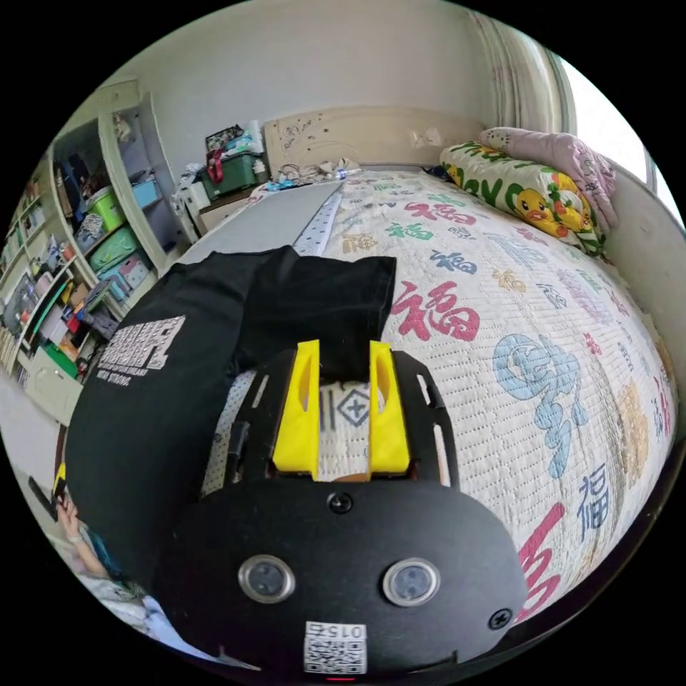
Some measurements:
From this vantage point, how far off is the point at x=339, y=277?
Answer:
29.2 cm
Which is nearer to us in this shot, the point at x=297, y=326 or the point at x=412, y=278?
Answer:
the point at x=297, y=326
What is the true 3D distance from the point at x=479, y=306 to the point at x=359, y=461?
Answer:
25.2 cm
please estimate depth for the point at x=479, y=306
Answer:
24.5 cm
Which is nearer to us in this shot, the point at x=463, y=425 or the point at x=376, y=314?
Answer:
the point at x=463, y=425
What's the 3D distance the point at x=339, y=277 to the point at x=412, y=278?
Answer:
11.5 cm
